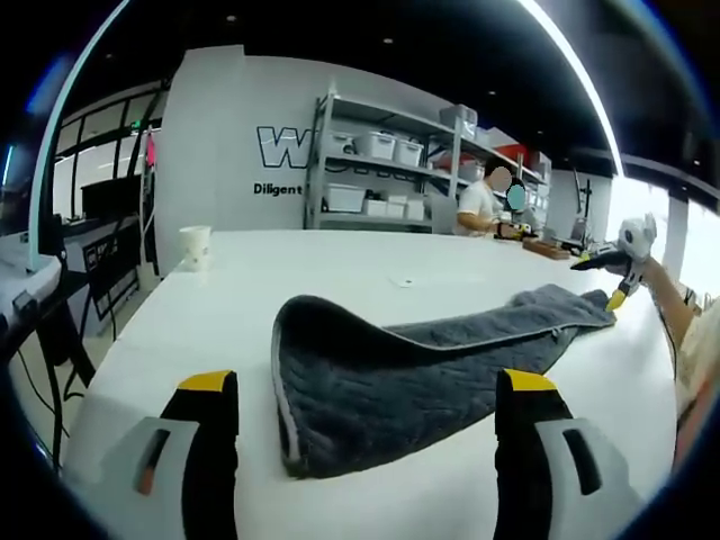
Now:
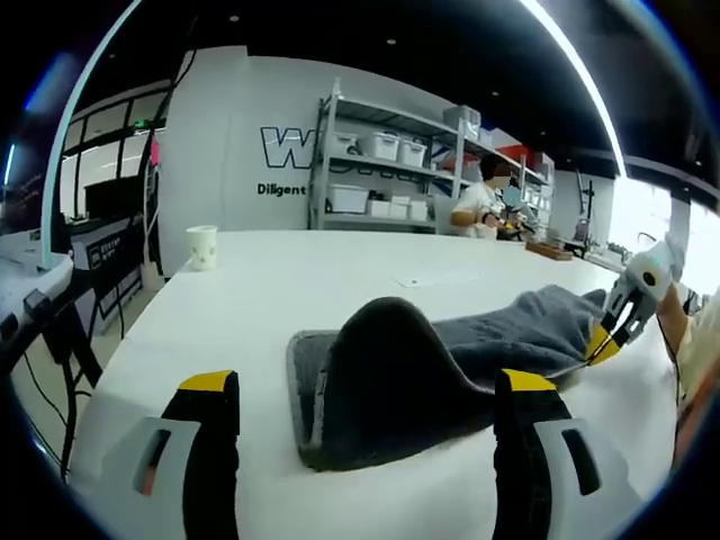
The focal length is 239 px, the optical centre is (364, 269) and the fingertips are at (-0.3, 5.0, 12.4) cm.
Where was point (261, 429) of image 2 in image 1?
[255, 431]
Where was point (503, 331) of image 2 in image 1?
[499, 331]
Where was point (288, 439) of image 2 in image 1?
[274, 445]
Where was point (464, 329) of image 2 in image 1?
[459, 328]
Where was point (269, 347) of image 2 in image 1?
[262, 347]
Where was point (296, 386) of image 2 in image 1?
[283, 390]
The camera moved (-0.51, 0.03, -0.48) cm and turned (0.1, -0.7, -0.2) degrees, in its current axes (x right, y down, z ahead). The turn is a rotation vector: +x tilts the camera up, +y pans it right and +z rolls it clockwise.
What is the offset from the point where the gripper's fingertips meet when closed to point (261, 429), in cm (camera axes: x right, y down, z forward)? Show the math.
Same point in image 1: (255, 431)
Lens distortion: too large to triangulate
Estimated depth ≈ 13.3 cm
Right of the camera ≈ -7.5 cm
Down from the camera ≈ 11.6 cm
Offset = (right, down, depth) - fingertips = (-7.5, 11.6, 13.3) - (-0.3, 5.0, 12.4) = (-7.2, 6.6, 0.9) cm
Is that point where the fingertips would close? no
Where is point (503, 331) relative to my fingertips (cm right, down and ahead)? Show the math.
Same point in image 1: (499, 331)
Lens distortion: too large to triangulate
Estimated depth ≈ 29.3 cm
Right of the camera ≈ 19.9 cm
Down from the camera ≈ 8.9 cm
Offset = (right, down, depth) - fingertips = (19.9, 8.9, 29.3) - (-0.3, 5.0, 12.4) = (20.2, 3.9, 16.9) cm
Is that point where the fingertips would close? no
